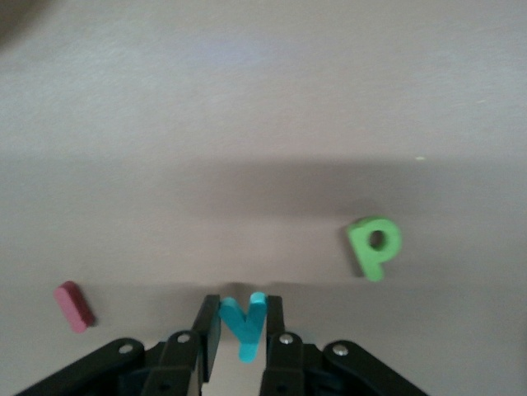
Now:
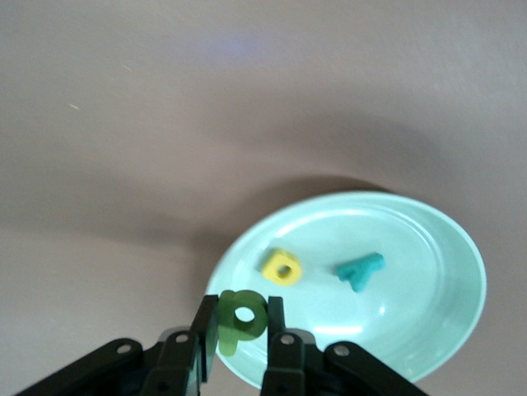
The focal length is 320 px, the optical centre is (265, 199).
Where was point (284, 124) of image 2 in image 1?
out of view
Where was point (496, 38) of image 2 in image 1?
out of view
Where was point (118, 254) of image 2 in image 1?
[452, 330]
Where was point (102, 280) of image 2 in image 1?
[428, 371]
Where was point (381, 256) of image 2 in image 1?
out of view
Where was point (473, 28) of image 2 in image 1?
out of view
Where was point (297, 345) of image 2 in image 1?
on the gripper
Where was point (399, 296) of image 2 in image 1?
out of view
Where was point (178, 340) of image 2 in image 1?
on the gripper
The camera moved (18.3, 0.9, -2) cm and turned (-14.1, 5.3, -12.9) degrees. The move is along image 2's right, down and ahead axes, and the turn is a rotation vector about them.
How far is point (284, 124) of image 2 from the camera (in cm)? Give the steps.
In image 1: out of view, so can't triangulate
Depth ≈ 19.1 cm
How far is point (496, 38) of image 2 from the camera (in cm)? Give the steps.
In image 1: out of view, so can't triangulate
Depth ≈ 17.3 cm
